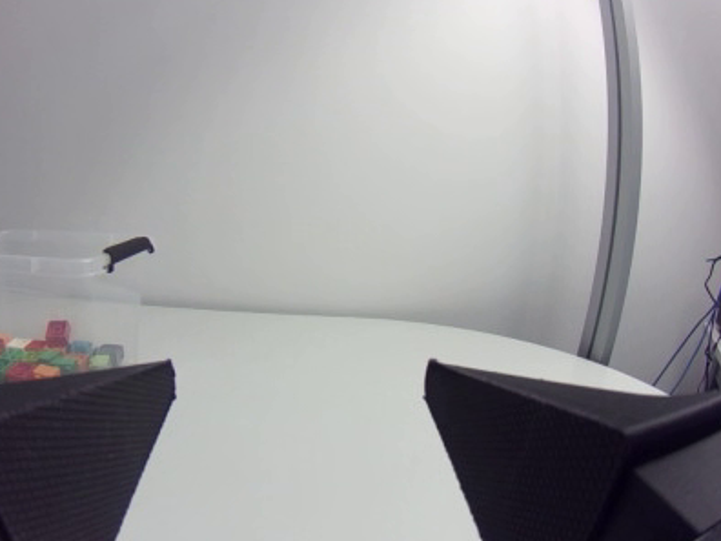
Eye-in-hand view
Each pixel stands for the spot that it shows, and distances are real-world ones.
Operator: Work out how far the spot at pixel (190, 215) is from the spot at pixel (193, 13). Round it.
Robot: roughly 41 cm
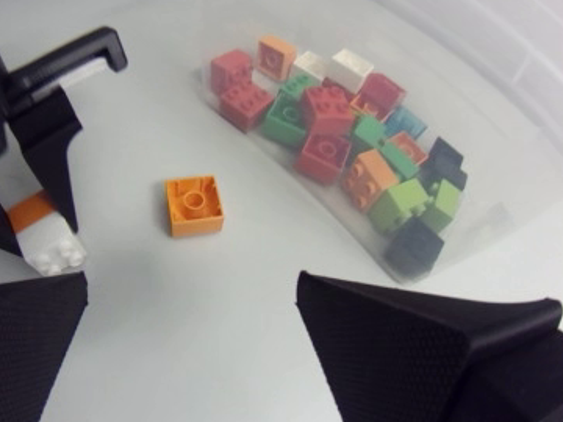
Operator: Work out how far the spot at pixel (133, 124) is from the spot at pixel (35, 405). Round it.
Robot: roughly 24 cm
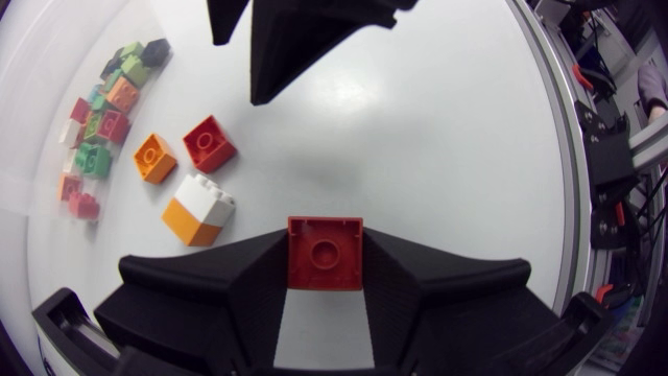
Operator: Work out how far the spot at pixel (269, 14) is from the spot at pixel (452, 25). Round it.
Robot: roughly 26 cm
